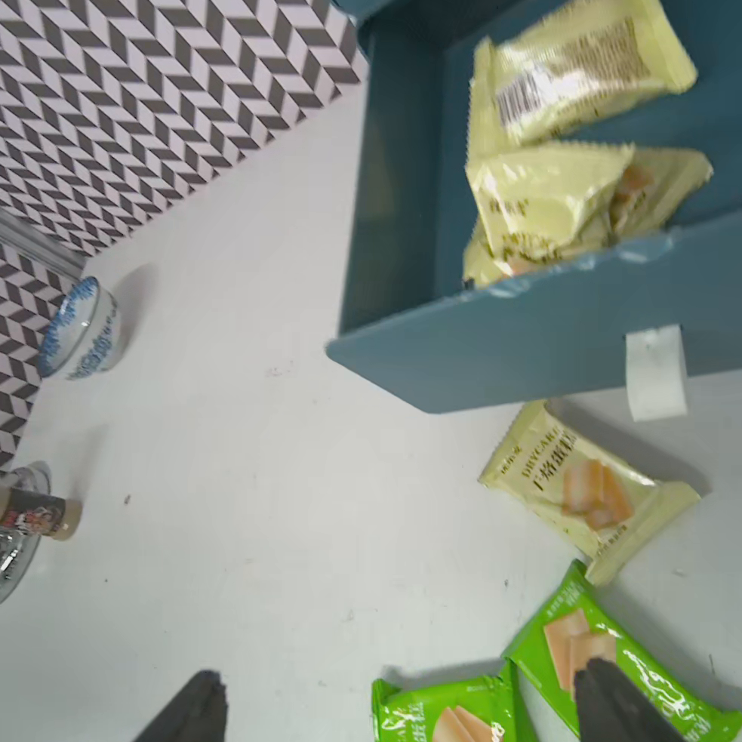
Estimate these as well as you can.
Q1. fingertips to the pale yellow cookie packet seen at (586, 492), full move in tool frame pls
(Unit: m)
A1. 0.096 to the right, 0.050 down, 0.123 forward

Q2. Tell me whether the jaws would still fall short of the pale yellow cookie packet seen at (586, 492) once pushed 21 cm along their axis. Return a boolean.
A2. False

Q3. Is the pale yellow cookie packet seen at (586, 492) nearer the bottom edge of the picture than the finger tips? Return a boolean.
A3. False

